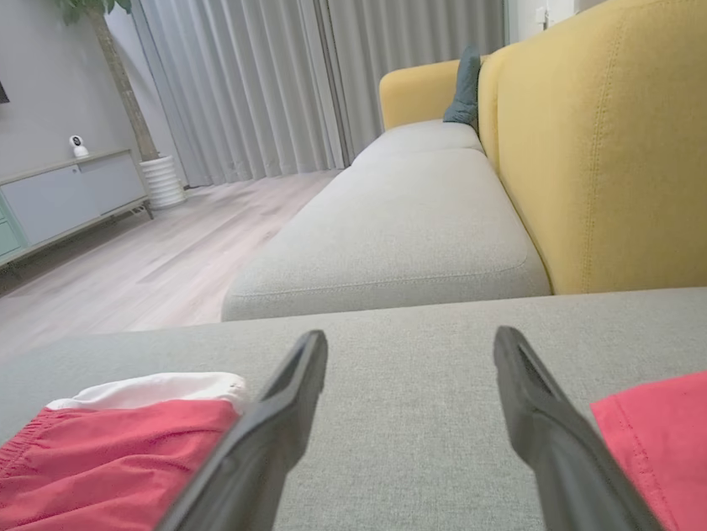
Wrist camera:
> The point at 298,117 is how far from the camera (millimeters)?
3862
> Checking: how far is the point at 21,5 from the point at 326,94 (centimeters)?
201.8
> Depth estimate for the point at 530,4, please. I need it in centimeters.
226.9
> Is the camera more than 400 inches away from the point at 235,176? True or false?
false
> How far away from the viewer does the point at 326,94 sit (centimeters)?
369.9
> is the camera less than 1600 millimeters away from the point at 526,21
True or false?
false
